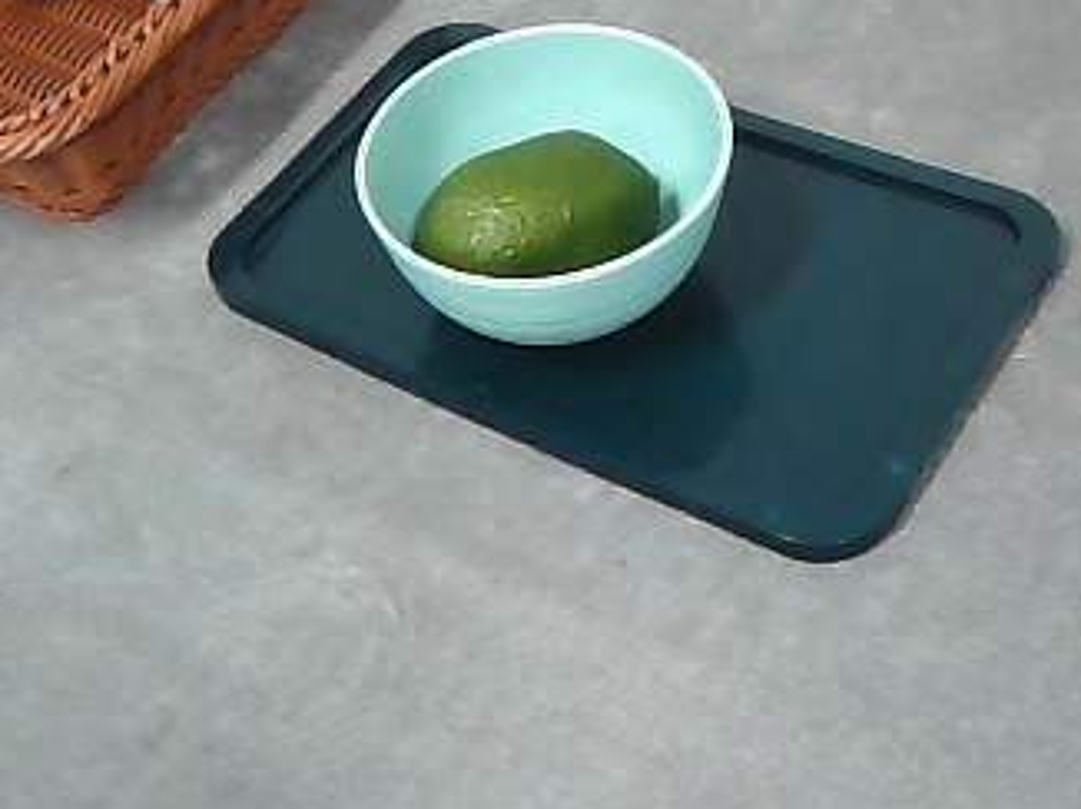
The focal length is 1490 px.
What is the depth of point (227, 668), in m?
0.448
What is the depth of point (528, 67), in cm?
50.9
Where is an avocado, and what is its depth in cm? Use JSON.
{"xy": [535, 203], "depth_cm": 46.8}
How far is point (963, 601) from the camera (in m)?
0.431
